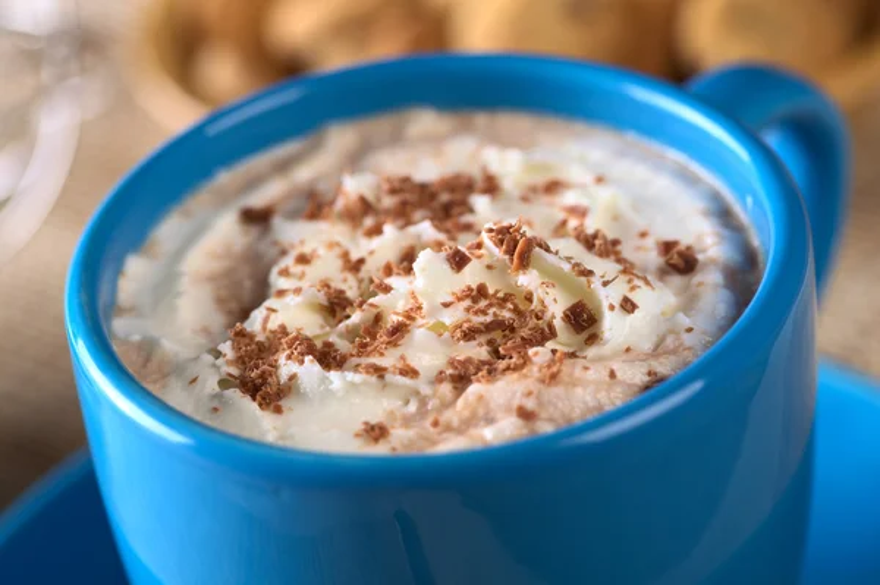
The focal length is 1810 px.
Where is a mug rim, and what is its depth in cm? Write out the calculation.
Position in the image: (470, 459)
Opposite edges: (77, 354), (810, 248)
Size in pixels = √((810 − 77)² + (354 − 248)²) = 741 px
True size ≈ 8.1 cm
Distance = focal length × true size / size in pixels = 1810 × 8.1 / 741 = 19.8 cm
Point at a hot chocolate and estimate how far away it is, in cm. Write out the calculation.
Position in the image: (434, 282)
Opposite edges: (113, 321), (751, 247)
Size in pixels = √((751 − 113)² + (321 − 247)²) = 642 px
True size ≈ 7.8 cm
Distance = focal length × true size / size in pixels = 1810 × 7.8 / 642 = 22.0 cm
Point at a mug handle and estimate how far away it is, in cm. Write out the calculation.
Position in the image: (791, 141)
Opposite edges: (744, 65), (841, 229)
Size in pixels = √((841 − 744)² + (229 − 65)²) = 191 px
True size ≈ 2.8 cm
Distance = focal length × true size / size in pixels = 1810 × 2.8 / 191 = 26.5 cm
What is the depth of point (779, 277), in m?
0.205
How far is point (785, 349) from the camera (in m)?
0.204
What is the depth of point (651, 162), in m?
0.243
